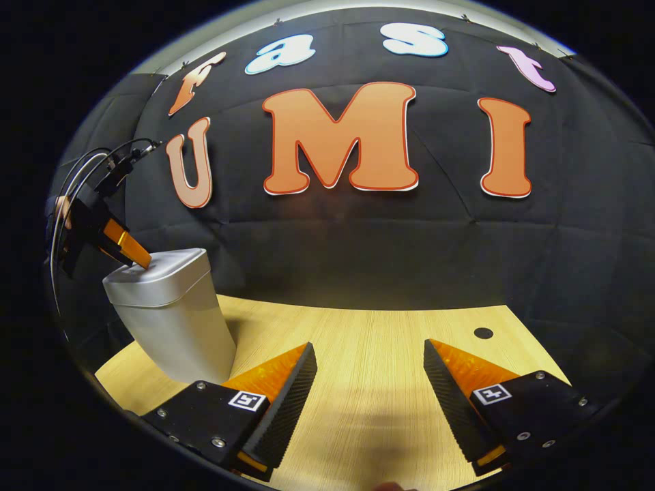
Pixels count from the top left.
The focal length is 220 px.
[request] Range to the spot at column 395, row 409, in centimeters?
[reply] ~25.2cm.
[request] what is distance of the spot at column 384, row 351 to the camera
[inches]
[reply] ~16.0in.
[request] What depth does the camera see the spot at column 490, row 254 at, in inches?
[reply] ~16.7in.
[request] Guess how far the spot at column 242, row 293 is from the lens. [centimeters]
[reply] ~66.5cm.
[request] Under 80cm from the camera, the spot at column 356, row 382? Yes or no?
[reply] Yes.
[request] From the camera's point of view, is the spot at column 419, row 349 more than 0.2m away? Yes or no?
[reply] Yes.
